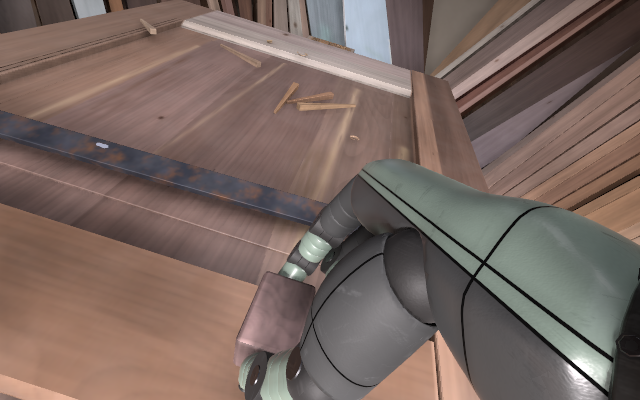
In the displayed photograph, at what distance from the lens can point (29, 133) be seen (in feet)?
1.088

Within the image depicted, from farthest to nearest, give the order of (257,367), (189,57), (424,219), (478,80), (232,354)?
(478,80) → (189,57) → (232,354) → (257,367) → (424,219)

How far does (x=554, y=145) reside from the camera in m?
1.225

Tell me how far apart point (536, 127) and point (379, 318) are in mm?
1603

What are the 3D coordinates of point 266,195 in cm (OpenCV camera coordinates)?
(-5.8, -0.5, 34.2)

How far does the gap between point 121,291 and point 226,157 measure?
0.704 feet

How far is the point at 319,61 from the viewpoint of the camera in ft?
2.542

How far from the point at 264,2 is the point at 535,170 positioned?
1606 millimetres

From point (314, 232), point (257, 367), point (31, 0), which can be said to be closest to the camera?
point (257, 367)

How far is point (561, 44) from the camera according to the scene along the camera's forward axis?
4.710 feet

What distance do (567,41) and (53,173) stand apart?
1.914 metres

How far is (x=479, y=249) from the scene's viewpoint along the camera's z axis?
73 millimetres

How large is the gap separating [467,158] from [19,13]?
148.0 centimetres

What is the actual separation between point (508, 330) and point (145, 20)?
0.888 metres

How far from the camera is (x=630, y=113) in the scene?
41.17 inches

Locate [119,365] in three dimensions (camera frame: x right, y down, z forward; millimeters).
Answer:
(-130, 108, 204)

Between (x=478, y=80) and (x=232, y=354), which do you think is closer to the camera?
(x=232, y=354)

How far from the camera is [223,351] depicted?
0.739ft

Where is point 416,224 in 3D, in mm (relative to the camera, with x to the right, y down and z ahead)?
(29, 7, 94)

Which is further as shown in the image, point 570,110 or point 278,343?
point 570,110

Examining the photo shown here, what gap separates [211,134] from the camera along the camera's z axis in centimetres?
44.4

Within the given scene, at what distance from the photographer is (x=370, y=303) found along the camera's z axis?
0.296 ft

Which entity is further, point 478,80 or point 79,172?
point 478,80
